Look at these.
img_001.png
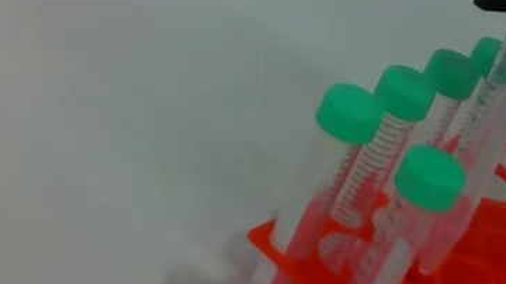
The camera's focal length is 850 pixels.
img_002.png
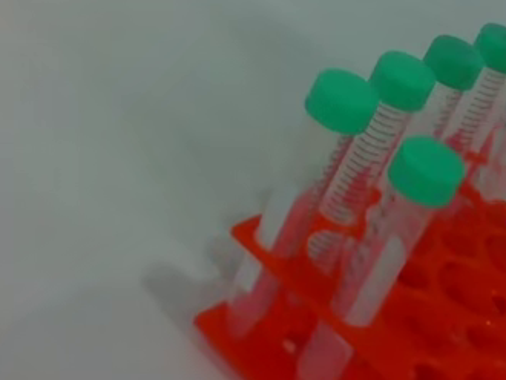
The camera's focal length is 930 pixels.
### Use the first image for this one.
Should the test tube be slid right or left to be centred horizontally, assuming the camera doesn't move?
Left

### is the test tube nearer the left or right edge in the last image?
Right

